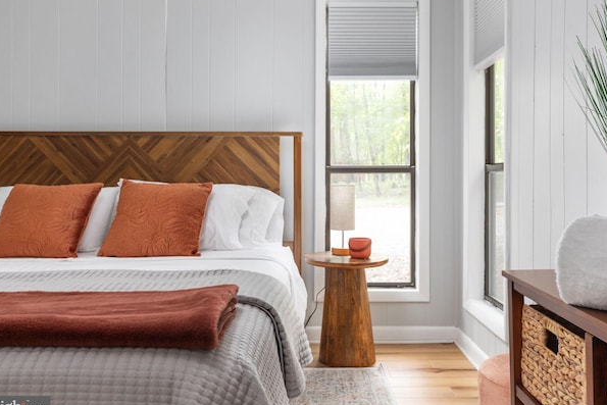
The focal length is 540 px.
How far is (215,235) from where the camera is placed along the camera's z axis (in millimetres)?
2829

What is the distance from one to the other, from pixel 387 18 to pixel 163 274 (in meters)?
2.30

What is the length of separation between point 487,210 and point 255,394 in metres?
2.30

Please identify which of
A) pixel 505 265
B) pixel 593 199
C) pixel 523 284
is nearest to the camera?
pixel 523 284

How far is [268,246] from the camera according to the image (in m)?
2.97

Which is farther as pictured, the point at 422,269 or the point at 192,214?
the point at 422,269

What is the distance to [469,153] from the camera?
10.3ft

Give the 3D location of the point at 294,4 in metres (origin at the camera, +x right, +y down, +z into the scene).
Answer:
(-0.06, -1.26, 3.44)

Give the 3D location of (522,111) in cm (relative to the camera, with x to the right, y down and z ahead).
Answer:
(97, -40, 238)

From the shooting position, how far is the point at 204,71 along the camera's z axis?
3445mm

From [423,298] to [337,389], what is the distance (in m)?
1.06

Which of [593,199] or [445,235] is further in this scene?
[445,235]

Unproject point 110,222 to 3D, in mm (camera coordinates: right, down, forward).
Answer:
(-1040, 110, 2910)

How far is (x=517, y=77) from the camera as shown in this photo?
241cm

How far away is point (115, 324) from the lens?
1277 mm

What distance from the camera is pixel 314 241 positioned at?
346 cm

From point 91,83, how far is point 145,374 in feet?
8.86

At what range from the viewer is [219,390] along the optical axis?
1.21 m

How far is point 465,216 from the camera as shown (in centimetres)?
322

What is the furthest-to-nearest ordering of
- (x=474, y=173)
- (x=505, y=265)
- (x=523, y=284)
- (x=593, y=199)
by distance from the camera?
(x=474, y=173)
(x=505, y=265)
(x=593, y=199)
(x=523, y=284)

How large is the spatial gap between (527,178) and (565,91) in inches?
18.2

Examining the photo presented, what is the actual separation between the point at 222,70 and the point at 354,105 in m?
0.88

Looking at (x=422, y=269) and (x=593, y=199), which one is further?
(x=422, y=269)
